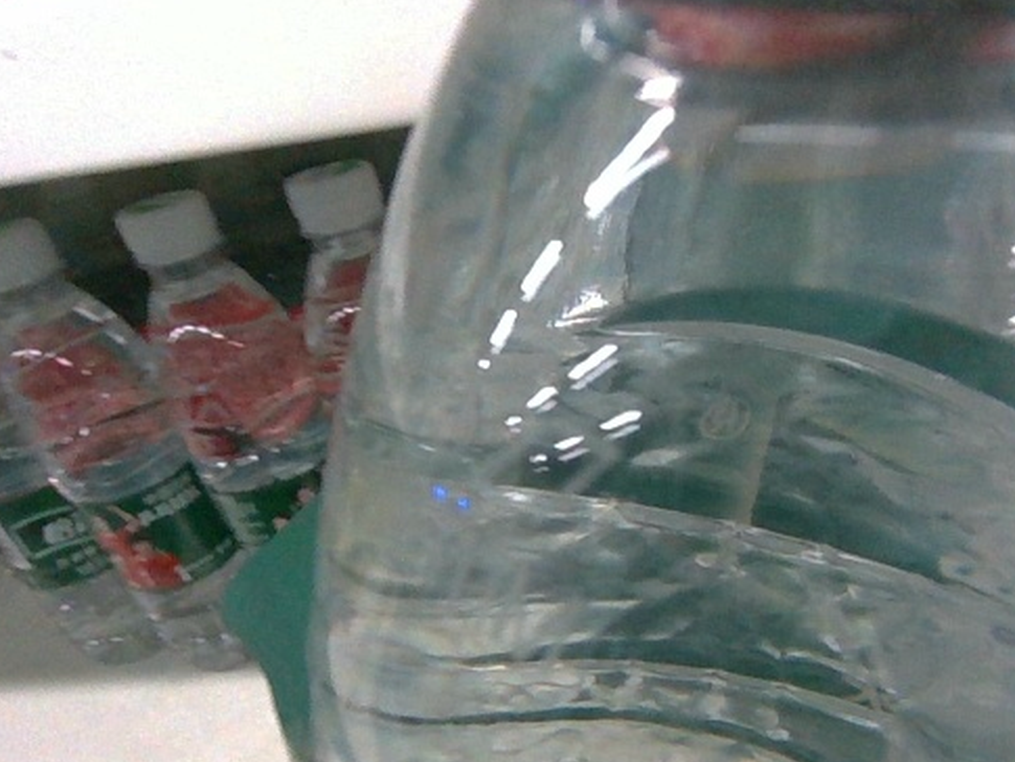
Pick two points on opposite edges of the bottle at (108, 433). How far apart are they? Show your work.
Real size ≈ 22.3 cm
Edges: (4, 224), (225, 666)
Size in the image = sqrt((225 - 4)^2 + (666 - 224)^2) = 494 px
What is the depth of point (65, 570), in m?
0.41
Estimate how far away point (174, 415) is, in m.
0.34
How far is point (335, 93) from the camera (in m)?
0.14
